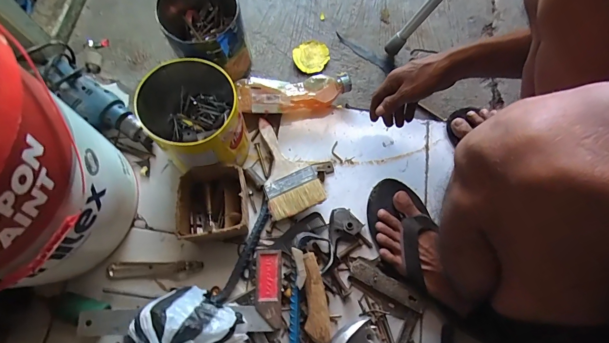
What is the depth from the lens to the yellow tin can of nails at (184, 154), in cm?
56.9
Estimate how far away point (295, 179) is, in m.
0.595
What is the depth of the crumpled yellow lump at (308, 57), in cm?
72.7
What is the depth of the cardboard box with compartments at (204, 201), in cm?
56.2
